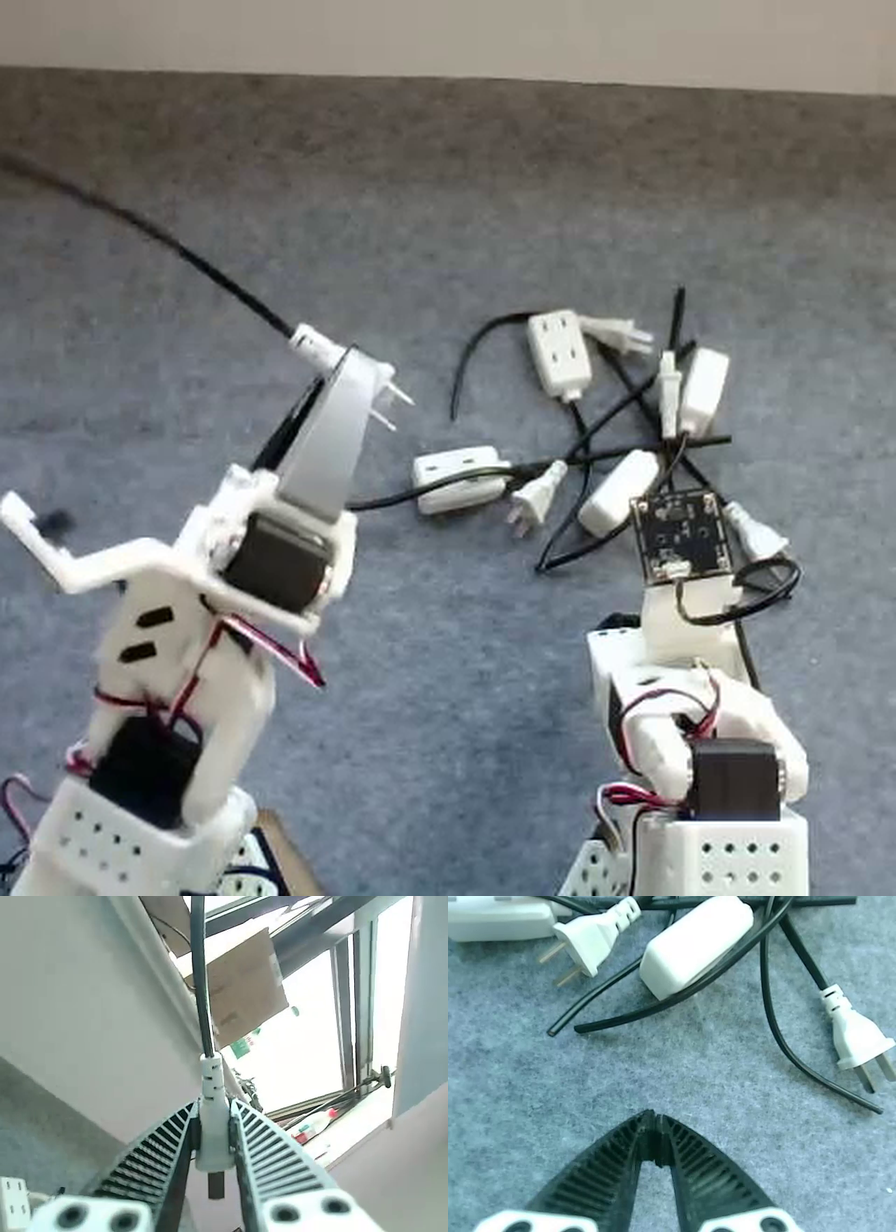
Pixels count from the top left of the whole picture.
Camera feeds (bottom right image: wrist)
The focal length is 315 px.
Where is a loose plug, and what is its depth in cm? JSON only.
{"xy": [592, 938], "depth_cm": 14.2}
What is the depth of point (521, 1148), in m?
0.138
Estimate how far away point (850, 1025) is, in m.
0.151
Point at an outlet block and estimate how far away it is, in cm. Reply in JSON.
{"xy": [696, 941], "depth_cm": 12.5}
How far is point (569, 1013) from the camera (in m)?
0.139
